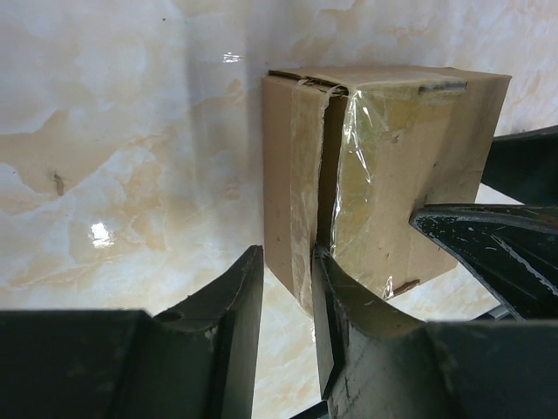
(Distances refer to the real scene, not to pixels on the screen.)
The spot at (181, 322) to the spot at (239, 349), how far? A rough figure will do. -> 2 cm.
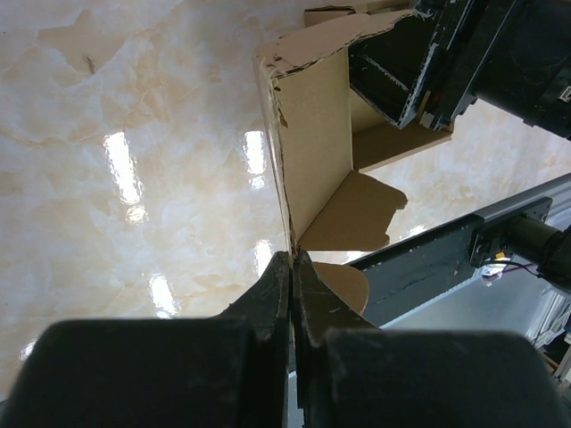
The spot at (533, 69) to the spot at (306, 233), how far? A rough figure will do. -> 14 cm.
